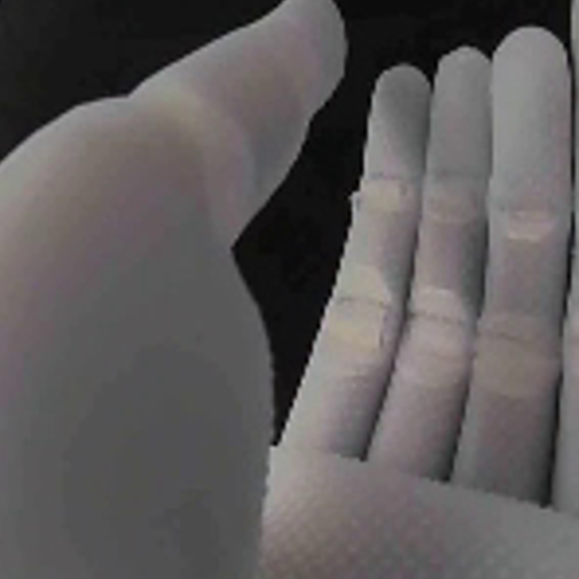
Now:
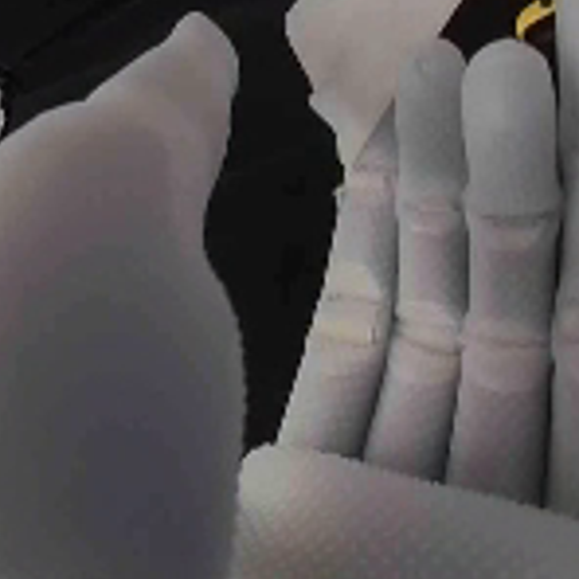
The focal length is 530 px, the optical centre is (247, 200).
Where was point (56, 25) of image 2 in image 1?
out of view
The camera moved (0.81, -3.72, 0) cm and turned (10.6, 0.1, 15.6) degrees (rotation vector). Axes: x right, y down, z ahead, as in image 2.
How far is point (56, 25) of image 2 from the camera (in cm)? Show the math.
In image 1: out of view, so can't triangulate
Depth ≈ 149.1 cm
